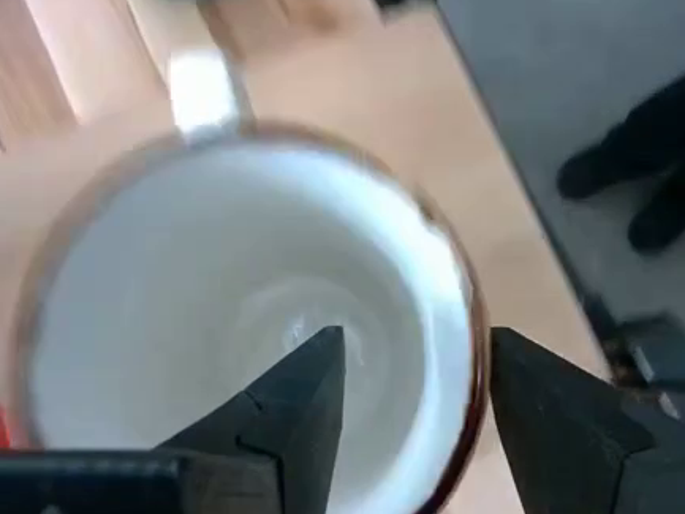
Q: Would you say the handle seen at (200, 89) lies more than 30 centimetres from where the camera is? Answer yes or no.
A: no
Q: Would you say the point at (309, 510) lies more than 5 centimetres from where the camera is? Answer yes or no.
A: yes
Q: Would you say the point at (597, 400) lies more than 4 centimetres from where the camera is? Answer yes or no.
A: yes
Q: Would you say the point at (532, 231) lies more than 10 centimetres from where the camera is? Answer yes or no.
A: yes
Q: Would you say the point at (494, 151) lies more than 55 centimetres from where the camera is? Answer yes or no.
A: no
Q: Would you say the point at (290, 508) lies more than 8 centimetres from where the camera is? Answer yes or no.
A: no
